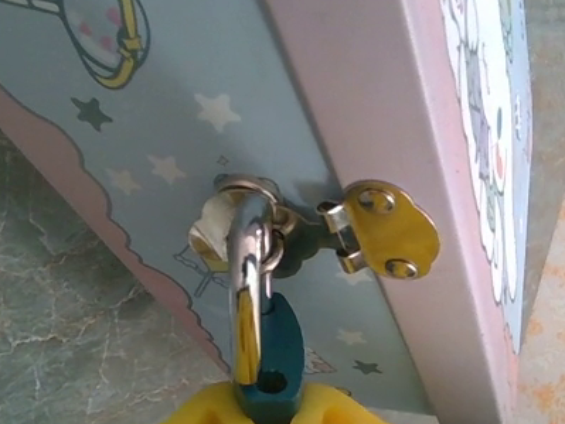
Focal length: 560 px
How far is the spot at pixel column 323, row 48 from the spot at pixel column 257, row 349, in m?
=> 0.040 m
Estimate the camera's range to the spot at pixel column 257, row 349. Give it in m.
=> 0.076 m
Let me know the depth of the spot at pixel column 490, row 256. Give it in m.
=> 0.101 m
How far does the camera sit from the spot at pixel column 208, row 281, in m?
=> 0.109 m
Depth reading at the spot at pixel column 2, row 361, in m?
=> 0.139 m
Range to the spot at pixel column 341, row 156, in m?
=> 0.073 m
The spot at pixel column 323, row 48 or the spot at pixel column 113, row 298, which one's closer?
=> the spot at pixel column 323, row 48
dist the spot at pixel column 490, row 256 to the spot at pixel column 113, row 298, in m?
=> 0.108 m
